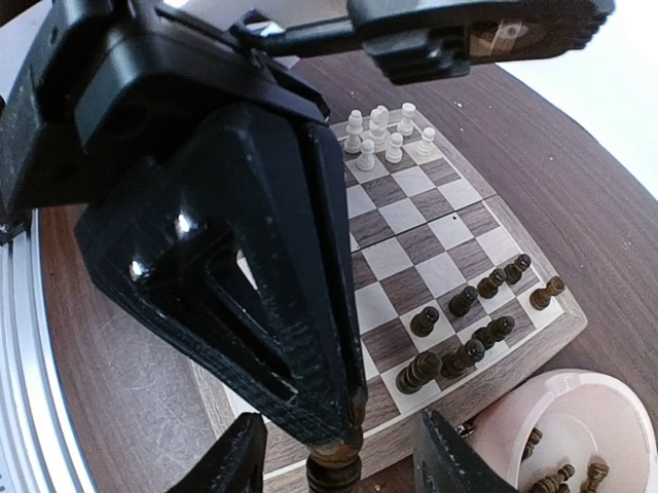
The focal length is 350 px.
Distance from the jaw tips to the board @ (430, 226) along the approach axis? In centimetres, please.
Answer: 19.5 cm.
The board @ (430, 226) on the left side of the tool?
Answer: No.
